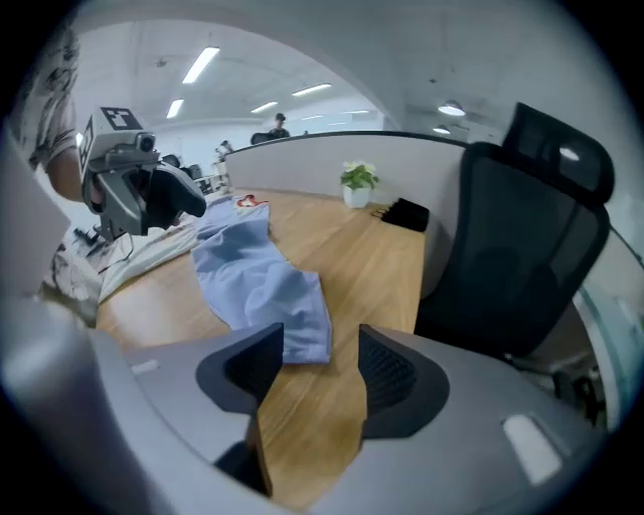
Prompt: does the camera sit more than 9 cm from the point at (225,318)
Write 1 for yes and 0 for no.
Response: 1

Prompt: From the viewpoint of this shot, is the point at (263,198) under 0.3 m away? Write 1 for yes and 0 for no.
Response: 0

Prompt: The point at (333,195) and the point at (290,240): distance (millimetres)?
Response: In the real scene, the point at (333,195) and the point at (290,240) are separated by 384 mm, point to point.

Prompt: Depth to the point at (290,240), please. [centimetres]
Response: The camera is separated from the point at (290,240) by 32.0 cm.

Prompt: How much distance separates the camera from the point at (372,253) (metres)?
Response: The distance from the camera to the point at (372,253) is 0.275 m.

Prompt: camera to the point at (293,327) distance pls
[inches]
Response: The point at (293,327) has a depth from the camera of 6.1 in.

